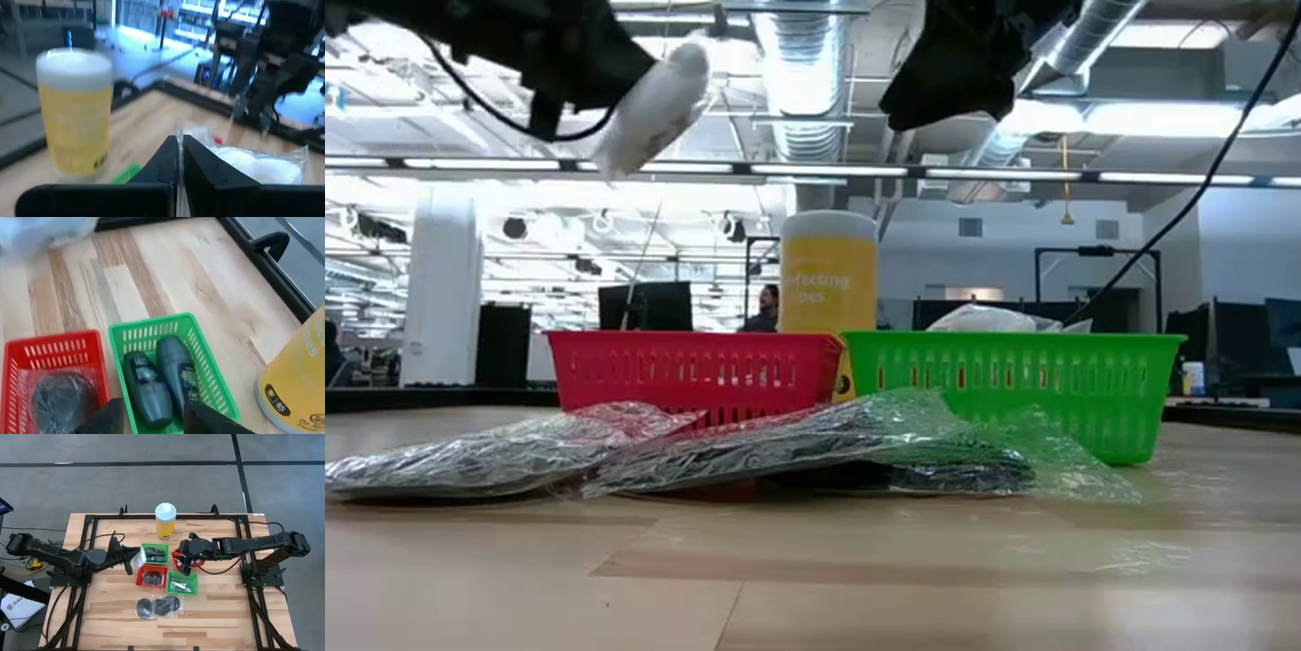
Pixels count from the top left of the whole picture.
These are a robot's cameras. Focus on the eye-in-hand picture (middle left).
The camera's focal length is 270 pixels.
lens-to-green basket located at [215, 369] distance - 31 cm
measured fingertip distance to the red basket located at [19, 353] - 27 cm
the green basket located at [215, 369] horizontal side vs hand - right
